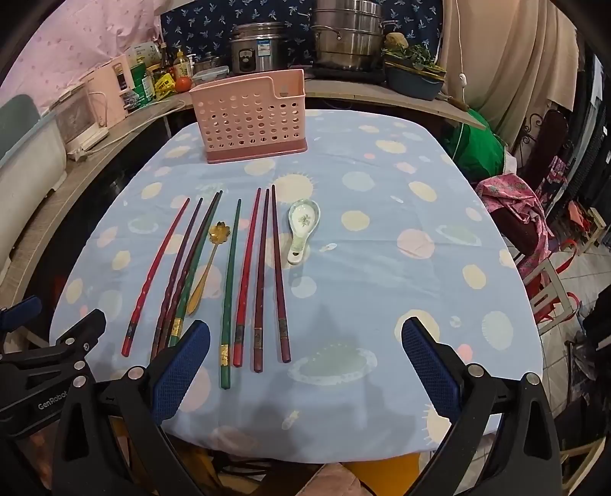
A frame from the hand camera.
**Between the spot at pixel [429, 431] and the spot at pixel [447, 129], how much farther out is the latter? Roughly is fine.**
0.61 meters

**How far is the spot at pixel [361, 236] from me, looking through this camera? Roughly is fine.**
0.27 meters

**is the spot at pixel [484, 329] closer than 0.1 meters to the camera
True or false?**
false

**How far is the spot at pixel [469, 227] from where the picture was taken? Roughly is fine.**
0.28 meters

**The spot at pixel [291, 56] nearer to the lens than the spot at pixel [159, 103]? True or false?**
false

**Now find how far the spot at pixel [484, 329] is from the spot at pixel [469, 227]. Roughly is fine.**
0.16 meters

